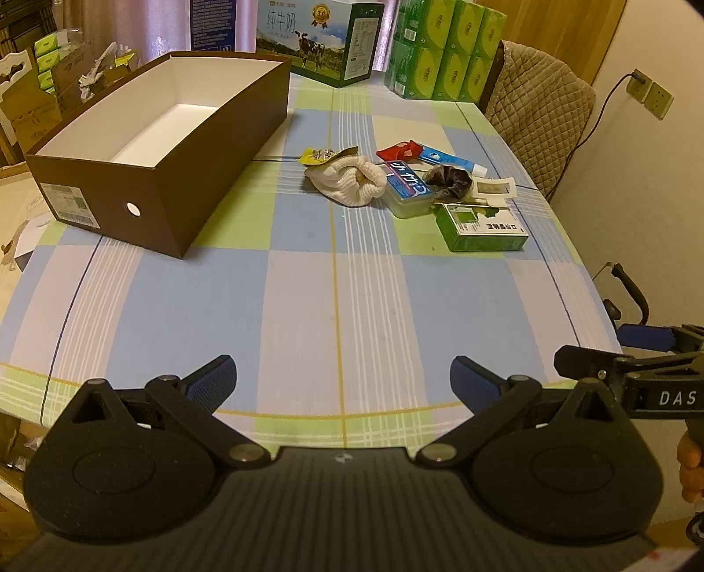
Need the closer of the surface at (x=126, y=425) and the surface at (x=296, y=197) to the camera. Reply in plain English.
It's the surface at (x=126, y=425).

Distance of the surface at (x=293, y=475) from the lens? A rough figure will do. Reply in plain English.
It's about 54 mm away.

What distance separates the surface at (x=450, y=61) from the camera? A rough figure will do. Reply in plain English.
It's about 591 mm away.

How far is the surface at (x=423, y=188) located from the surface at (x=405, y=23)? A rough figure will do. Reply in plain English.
Roughly 434 mm.

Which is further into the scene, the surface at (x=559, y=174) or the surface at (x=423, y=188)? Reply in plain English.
Looks like the surface at (x=559, y=174).

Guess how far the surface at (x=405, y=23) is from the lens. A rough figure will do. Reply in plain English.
Estimated at 522 mm.

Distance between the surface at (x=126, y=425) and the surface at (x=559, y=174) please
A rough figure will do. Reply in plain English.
I'd say 1242 mm.

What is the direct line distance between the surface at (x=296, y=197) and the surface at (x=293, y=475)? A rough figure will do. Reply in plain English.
Approximately 380 mm.

